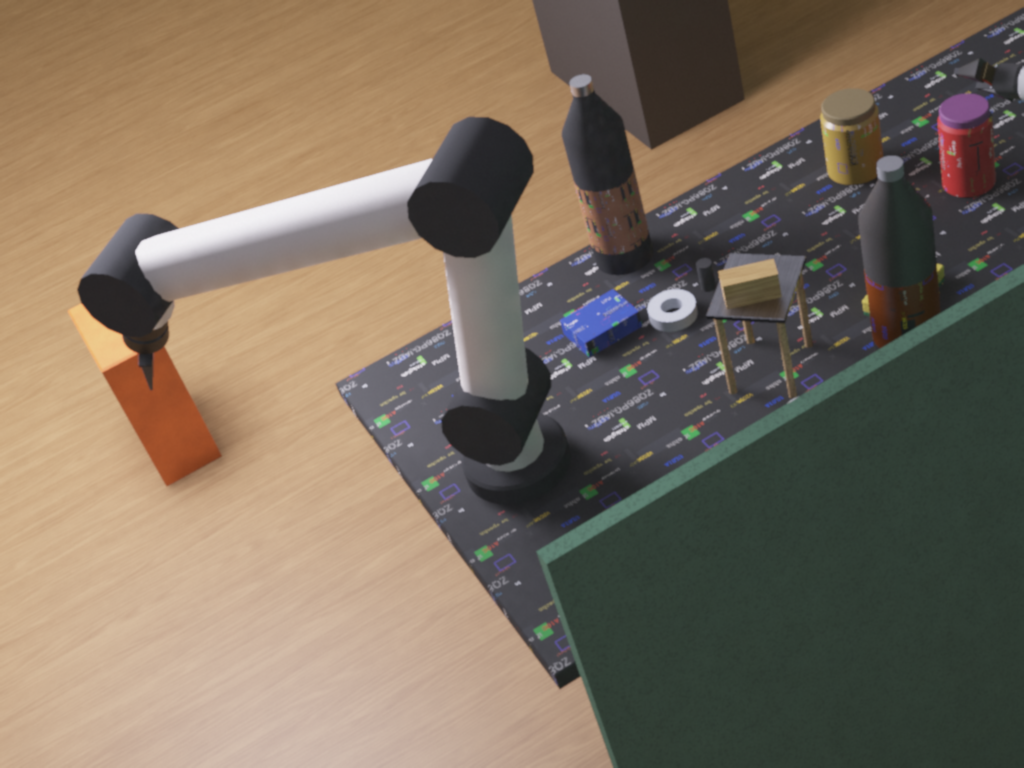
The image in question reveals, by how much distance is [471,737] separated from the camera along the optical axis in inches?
101.82

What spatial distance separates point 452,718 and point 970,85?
129.6cm

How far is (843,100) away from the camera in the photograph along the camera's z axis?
7.652 feet

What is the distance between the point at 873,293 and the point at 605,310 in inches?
16.30

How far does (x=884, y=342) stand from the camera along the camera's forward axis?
205.0cm

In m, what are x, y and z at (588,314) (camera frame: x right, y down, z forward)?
(0.108, -0.098, 2.272)

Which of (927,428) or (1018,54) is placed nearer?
(927,428)

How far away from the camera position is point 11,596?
3.08 m

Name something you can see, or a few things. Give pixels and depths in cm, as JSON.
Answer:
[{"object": "bottle", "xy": [898, 255], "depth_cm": 193.6}]

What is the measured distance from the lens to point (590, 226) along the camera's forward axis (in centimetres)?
232.2

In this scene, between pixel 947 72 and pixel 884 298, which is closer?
pixel 884 298

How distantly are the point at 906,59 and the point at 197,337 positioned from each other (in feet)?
5.60

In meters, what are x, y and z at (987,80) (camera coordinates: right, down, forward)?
(0.604, -0.385, 2.044)

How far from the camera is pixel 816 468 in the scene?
5.299 feet

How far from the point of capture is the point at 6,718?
2858mm

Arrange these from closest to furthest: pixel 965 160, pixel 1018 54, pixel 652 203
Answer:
pixel 965 160, pixel 1018 54, pixel 652 203

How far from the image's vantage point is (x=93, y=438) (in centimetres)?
336.6

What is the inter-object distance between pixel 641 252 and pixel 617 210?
0.09m
